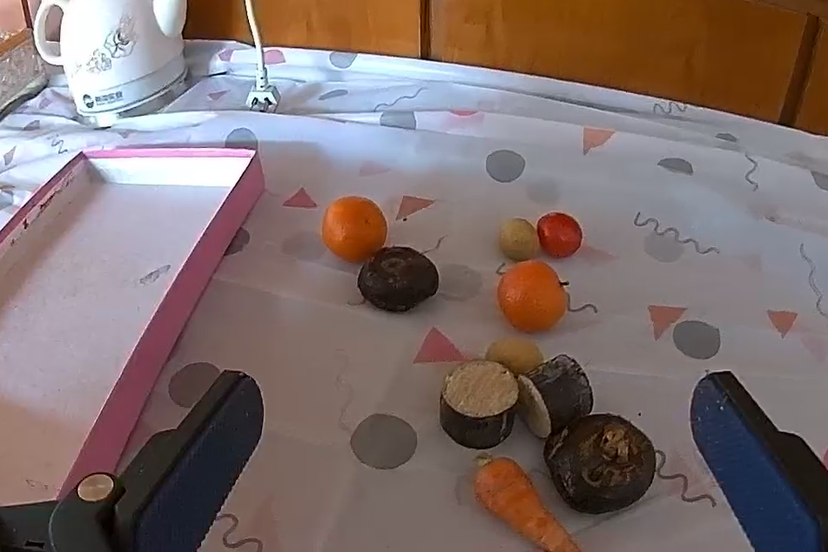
If the camera fired its flash, would the carrot seen at column 503, row 487 catch more of that light than the orange seen at column 353, row 224? Format: JSON -> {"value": "yes"}
Suppose the orange seen at column 353, row 224 leans over sideways onto the white electric kettle seen at column 121, row 23. Which side of the orange seen at column 353, row 224 should be propped, left or right, camera's view? Format: JSON -> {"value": "left"}
A robot must reject the incorrect claim about distance to the camera. Which does it reject: the orange seen at column 353, row 224 is nearer or the carrot seen at column 503, row 487 is nearer? Format: JSON -> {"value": "the orange is nearer"}
Counting pixel columns from the left edge, does the white electric kettle seen at column 121, row 23 sit in a lower-numbered column than the orange seen at column 353, row 224? Format: JSON -> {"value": "yes"}
Where should a robot be, left or right of the pink-rimmed tray seen at column 126, row 235, to push it away from the side edge of the picture it's nearest? Format: JSON -> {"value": "left"}
If this photo were rotated 180 degrees, would the pink-rimmed tray seen at column 126, row 235 end up right of centre? Format: JSON -> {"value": "yes"}
